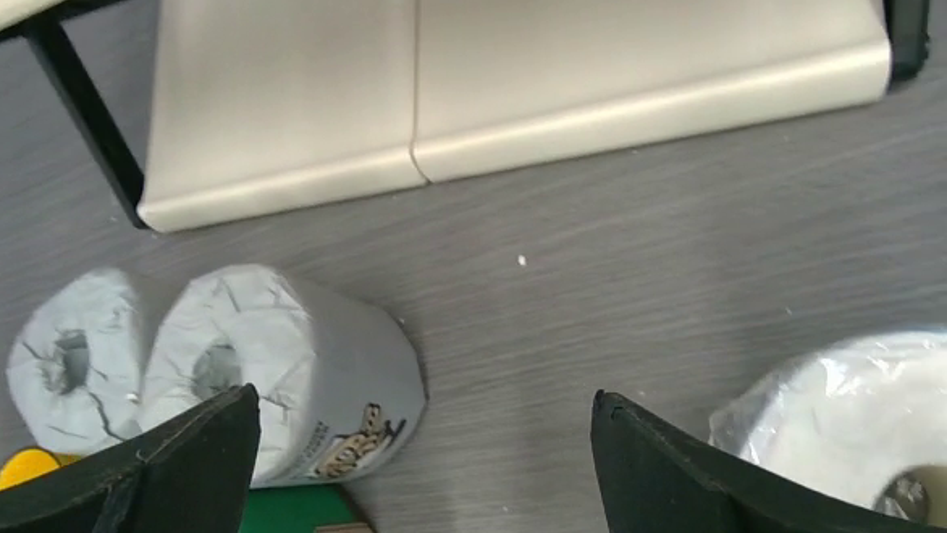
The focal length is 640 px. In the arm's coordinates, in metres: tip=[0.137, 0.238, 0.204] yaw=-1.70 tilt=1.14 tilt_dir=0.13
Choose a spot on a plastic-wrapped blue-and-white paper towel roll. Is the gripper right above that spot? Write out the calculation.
Plastic-wrapped blue-and-white paper towel roll: at (330, 367)
Going straight down, the gripper lands at: (613, 438)
Offset right in the image ≈ -0.097 m
Offset up in the image ≈ 0.029 m
Image right, in the arm's axes = (cos(yaw), sin(yaw)) = (cos(-1.70), sin(-1.70)) = (-0.129, -0.992)
Image up, in the arm's axes = (-sin(yaw), cos(yaw)) = (0.992, -0.129)
Move = offset right × image right + offset up × image up = -0.097 × (-0.129, -0.992) + 0.029 × (0.992, -0.129) = (0.041, 0.092) m
Goal = tip + move = (0.137, 0.238) + (0.041, 0.092) = (0.178, 0.330) m
Distance to move = √(0.041² + 0.092²) = 0.101 m
Lined up (within 0.02 m)? 0.101 ≥ 0.02, so no
